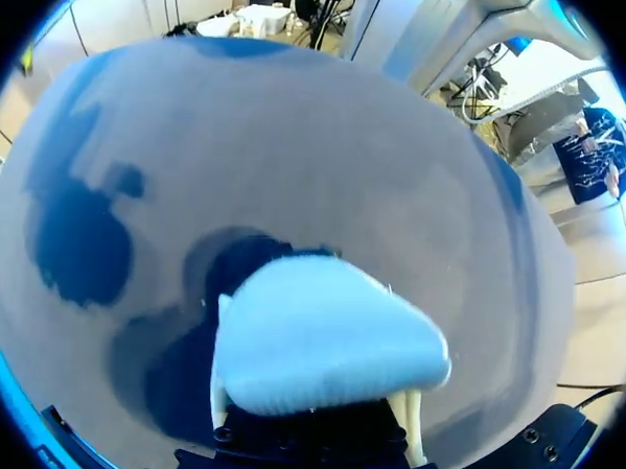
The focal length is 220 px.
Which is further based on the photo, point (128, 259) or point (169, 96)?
point (169, 96)

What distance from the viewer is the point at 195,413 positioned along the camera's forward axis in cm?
10.2

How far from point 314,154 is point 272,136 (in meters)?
0.037

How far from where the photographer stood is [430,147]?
202 mm

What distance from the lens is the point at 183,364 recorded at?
11.1 cm

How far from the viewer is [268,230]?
0.479 ft

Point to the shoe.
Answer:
(330, 342)

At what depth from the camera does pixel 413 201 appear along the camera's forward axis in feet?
0.582

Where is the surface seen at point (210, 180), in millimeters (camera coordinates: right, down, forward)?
(-75, -40, 146)

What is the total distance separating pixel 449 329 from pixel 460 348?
0.029 metres

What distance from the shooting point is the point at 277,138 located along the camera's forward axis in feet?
0.544

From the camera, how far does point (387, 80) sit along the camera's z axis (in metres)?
0.222

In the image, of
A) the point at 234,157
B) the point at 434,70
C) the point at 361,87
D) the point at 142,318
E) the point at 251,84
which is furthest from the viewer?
the point at 434,70

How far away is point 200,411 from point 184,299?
85mm

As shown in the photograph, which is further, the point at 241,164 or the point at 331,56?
the point at 331,56

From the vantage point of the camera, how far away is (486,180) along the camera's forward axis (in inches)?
8.58

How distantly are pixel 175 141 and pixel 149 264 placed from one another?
103mm

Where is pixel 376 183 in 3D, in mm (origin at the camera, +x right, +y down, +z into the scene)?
(52, -42, 173)
